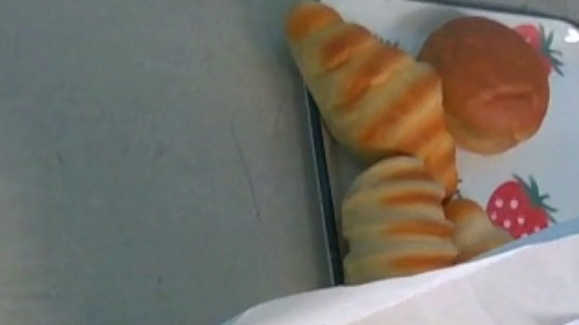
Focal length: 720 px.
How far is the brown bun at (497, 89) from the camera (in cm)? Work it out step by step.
Actual size ≈ 9.1 cm
Opposite edges: (466, 17), (520, 142)
Apparent size = √((520 − 466)² + (142 − 17)²) = 136 px
Distance from the camera = focal length × actual size ÷ apparent size = 720 × 9.1 ÷ 136 = 48.2 cm
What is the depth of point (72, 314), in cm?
37.4
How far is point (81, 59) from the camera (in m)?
0.427
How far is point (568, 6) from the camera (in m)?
0.584
